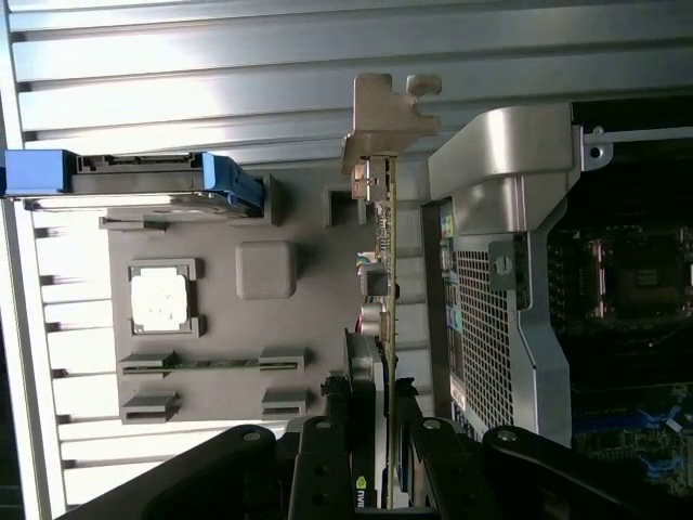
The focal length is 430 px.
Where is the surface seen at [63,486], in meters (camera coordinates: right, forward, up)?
(-0.245, 0.367, -0.193)

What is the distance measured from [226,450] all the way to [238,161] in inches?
11.99

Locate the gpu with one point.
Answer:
(387, 271)

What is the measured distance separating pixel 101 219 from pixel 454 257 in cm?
25.7

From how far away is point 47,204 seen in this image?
0.21 metres

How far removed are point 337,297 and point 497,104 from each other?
210 millimetres

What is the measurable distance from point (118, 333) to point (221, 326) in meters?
0.09

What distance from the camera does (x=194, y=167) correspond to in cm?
20.0

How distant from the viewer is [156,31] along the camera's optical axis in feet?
1.14

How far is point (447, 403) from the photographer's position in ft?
1.14

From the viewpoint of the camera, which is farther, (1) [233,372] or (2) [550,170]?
(1) [233,372]

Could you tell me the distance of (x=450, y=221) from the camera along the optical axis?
0.31 meters

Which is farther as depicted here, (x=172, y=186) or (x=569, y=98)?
(x=569, y=98)

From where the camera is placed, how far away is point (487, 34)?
1.156 ft

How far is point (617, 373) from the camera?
341 millimetres

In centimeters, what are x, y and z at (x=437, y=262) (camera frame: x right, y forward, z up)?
(7.4, 34.1, 0.2)

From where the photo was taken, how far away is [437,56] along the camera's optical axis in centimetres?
35.2
